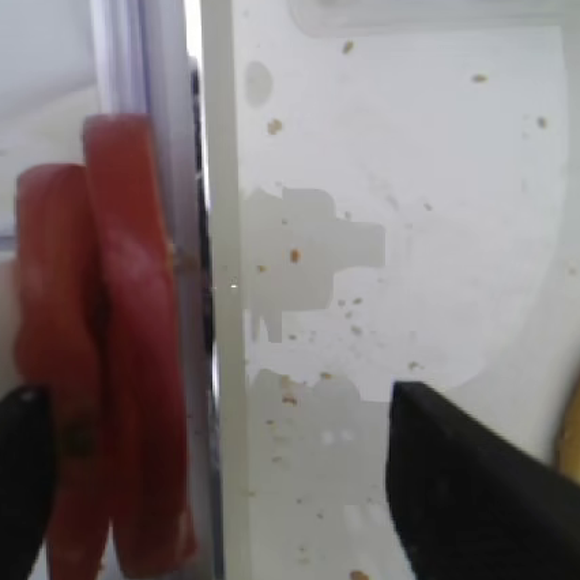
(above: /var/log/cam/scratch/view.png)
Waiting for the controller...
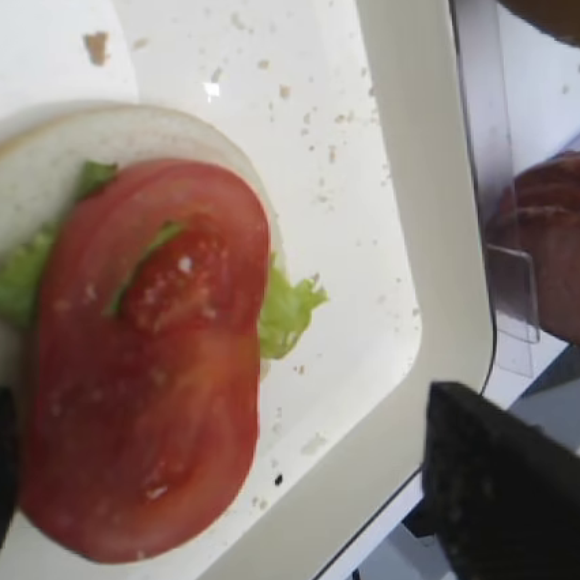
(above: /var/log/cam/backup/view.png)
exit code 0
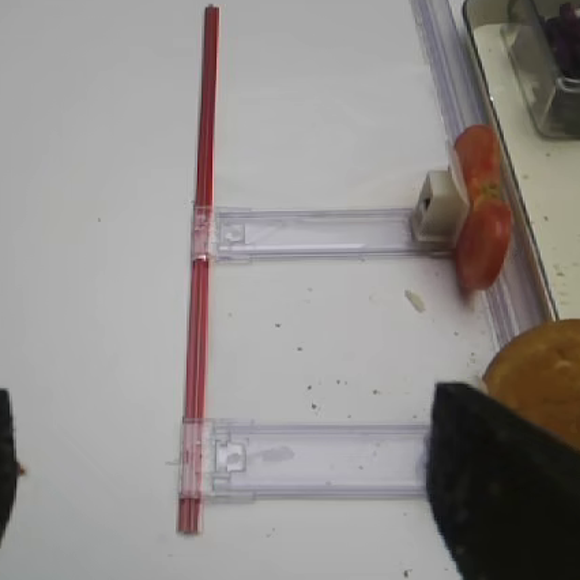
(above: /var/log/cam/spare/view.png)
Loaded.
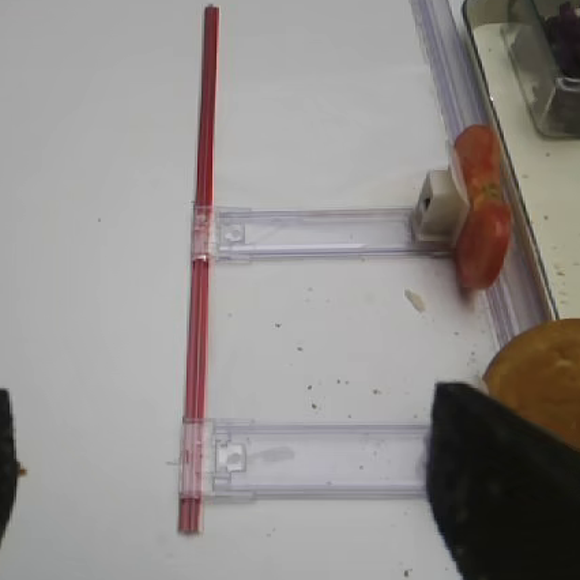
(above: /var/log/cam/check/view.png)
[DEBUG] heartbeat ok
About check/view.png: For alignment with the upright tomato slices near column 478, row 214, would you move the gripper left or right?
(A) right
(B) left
A
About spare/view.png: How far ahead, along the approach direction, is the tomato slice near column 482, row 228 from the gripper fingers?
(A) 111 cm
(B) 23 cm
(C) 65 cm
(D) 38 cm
B
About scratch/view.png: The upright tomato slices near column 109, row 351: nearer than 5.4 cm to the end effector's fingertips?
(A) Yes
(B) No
A
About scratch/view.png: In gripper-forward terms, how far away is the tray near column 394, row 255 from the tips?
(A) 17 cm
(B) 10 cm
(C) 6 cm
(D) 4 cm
C
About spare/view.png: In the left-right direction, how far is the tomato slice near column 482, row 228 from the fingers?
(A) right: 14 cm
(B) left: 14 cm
A
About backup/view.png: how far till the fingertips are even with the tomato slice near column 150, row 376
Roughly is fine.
2 cm
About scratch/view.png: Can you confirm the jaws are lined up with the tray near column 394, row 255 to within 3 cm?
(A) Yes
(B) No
B
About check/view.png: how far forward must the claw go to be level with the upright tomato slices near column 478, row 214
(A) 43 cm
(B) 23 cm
B
